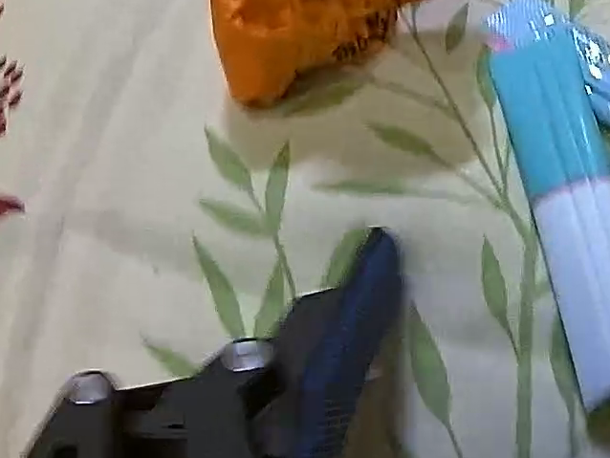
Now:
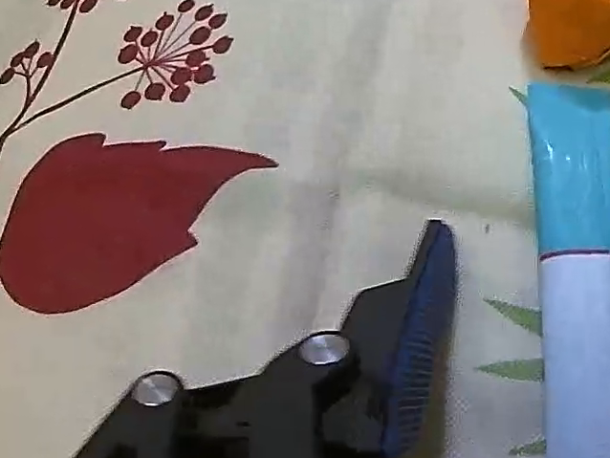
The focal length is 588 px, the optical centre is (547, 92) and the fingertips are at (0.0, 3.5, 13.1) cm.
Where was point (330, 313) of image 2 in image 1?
[43, 340]
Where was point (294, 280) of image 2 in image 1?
[25, 309]
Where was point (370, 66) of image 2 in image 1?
[108, 112]
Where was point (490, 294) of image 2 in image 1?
[148, 337]
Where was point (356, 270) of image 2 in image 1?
[63, 302]
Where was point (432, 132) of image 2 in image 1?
[134, 175]
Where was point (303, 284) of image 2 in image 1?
[30, 312]
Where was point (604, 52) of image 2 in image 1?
[280, 84]
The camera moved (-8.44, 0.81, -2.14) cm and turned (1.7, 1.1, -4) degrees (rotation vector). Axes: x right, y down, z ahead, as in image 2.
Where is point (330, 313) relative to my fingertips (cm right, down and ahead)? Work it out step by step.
In image 1: (43, 340)
Lens distortion: too large to triangulate
Depth ≈ 11.2 cm
Right of the camera ≈ -4.6 cm
Down from the camera ≈ 4.7 cm
From the fingertips = (right, down, depth) - fingertips = (-4.6, 4.7, 11.2) - (0.0, 3.5, 13.1) = (-4.6, 1.2, -1.9) cm
Would closing now pinch that exact spot? maybe
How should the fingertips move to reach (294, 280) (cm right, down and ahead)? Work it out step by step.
In image 1: (25, 309)
Lens distortion: too large to triangulate
Depth ≈ 11.5 cm
Right of the camera ≈ -5.5 cm
Down from the camera ≈ 4.1 cm
From the fingertips = (right, down, depth) - fingertips = (-5.5, 4.1, 11.5) - (0.0, 3.5, 13.1) = (-5.5, 0.6, -1.6) cm
Would closing now pinch that exact spot? no
